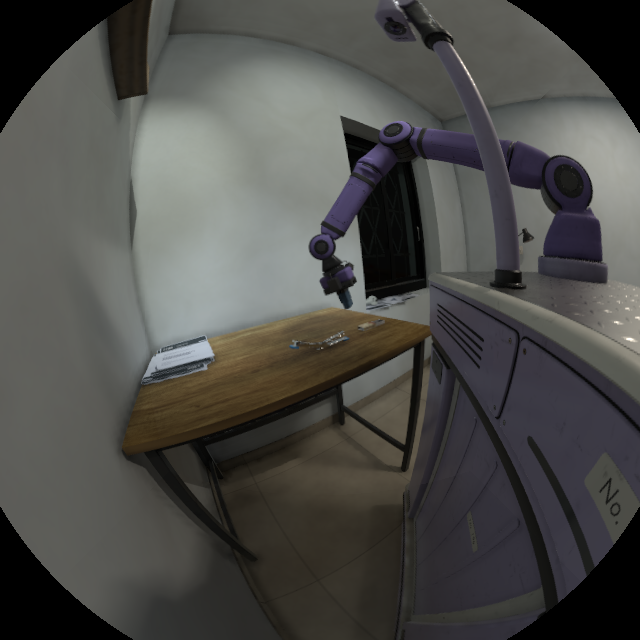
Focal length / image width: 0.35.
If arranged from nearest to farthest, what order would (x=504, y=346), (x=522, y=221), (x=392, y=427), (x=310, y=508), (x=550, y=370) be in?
(x=550, y=370) → (x=504, y=346) → (x=310, y=508) → (x=392, y=427) → (x=522, y=221)

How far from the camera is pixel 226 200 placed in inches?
31.76

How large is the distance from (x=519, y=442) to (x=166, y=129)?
135.1 centimetres

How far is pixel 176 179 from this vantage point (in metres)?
0.666

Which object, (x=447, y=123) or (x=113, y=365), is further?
(x=447, y=123)

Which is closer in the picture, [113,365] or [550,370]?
[550,370]

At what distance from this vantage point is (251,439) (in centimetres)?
104.2

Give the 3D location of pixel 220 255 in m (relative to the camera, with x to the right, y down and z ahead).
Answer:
(-0.416, -0.269, 0.843)

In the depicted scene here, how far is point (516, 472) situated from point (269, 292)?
3.291 feet

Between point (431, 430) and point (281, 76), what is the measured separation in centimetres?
179.9

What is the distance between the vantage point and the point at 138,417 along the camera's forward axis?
0.333 m

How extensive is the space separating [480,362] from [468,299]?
0.271 ft

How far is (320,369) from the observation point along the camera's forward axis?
20.05 inches

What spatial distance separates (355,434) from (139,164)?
1781mm

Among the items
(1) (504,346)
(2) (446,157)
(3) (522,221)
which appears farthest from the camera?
(3) (522,221)

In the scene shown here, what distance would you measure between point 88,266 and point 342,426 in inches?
56.39

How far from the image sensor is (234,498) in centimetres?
78.9

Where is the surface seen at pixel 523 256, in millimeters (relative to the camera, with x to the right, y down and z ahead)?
(2037, -636, 1509)

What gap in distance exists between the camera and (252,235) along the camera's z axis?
901mm

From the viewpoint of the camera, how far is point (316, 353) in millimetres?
604

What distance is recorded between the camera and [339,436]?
1209 millimetres

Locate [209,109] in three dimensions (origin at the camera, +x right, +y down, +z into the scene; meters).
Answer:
(-0.531, -1.011, 0.632)

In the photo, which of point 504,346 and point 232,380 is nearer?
point 504,346
